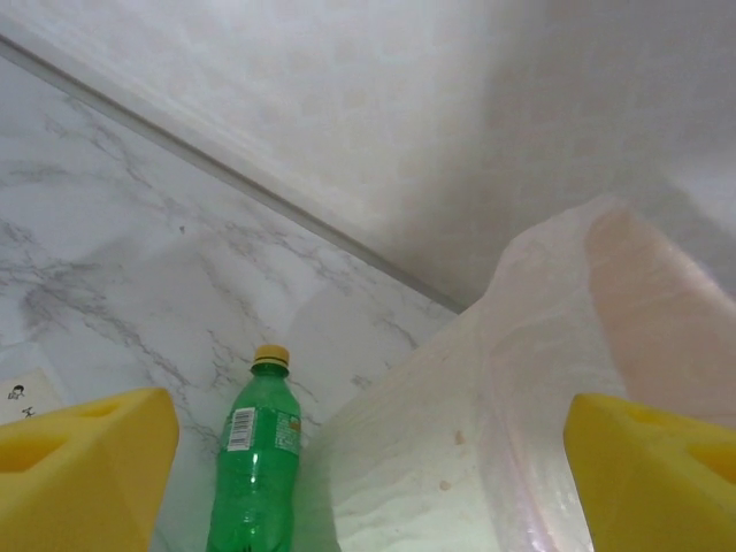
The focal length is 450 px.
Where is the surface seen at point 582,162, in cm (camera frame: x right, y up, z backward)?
(23.2, 11.9, -48.0)

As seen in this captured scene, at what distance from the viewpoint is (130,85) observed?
19.01 inches

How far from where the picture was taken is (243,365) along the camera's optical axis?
1.337ft

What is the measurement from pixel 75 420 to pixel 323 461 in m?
0.289

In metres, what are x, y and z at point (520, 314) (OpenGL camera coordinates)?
(0.068, -0.018, -0.199)

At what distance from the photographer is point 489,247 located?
1.931 feet

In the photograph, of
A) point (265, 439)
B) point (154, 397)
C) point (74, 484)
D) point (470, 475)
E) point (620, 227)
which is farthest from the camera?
point (265, 439)

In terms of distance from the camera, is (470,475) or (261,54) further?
(261,54)

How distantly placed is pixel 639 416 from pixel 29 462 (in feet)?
0.340

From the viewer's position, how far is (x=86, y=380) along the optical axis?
12.99 inches

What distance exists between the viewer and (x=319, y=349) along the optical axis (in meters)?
0.465

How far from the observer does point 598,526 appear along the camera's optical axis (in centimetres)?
8.3

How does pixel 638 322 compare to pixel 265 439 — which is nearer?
pixel 265 439

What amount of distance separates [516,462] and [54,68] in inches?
22.14

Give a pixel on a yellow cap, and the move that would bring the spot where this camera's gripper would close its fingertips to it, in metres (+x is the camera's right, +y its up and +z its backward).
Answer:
[271,354], offset (-0.081, -0.038, -0.285)

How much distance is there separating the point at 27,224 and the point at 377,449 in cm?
33.3

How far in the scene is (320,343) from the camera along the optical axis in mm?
471

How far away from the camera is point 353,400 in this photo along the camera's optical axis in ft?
1.208
